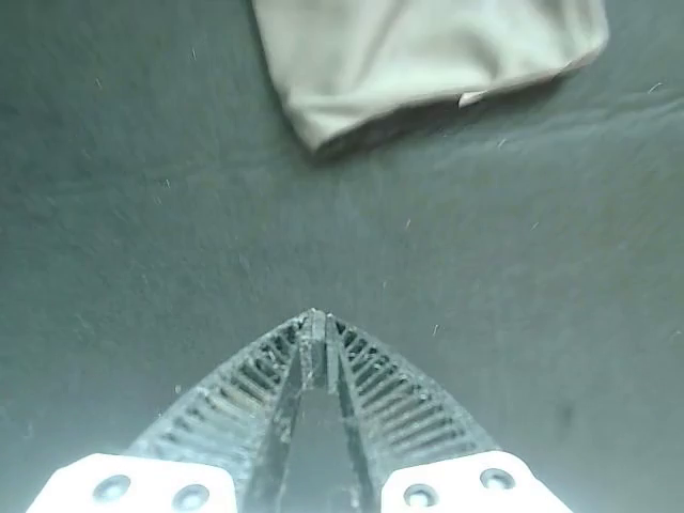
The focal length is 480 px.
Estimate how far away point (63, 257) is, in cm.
27.5
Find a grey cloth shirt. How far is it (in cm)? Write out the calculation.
Pixel: (350, 61)
Edges: (271, 74), (557, 74)
Size in the image = 557 - 271 = 286 px
True size ≈ 15.1 cm
Depth = focal length × true size / size in the image = 480 × 15.1 / 286 = 25.3 cm
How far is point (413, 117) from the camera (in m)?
0.280
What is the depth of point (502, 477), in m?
0.078
